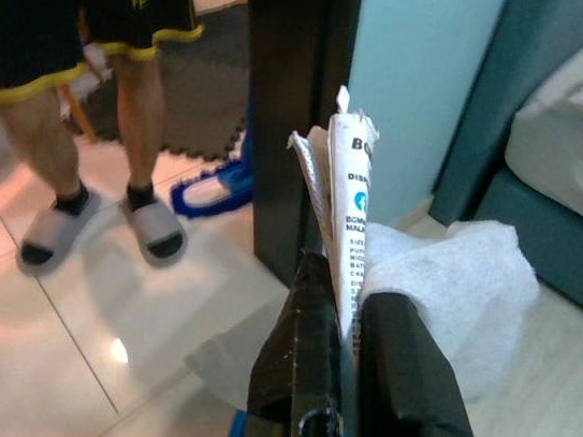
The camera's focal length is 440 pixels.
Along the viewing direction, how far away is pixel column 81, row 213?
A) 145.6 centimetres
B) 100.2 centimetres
B
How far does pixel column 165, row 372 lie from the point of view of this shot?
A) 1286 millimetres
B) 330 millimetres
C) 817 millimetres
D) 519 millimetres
C
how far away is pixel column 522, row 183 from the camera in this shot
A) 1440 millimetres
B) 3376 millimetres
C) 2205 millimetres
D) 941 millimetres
D
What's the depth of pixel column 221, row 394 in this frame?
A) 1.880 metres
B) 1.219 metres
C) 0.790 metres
C
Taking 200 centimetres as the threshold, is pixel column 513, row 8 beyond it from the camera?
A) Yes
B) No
B
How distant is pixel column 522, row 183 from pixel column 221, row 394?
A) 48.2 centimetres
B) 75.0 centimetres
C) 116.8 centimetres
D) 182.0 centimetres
B
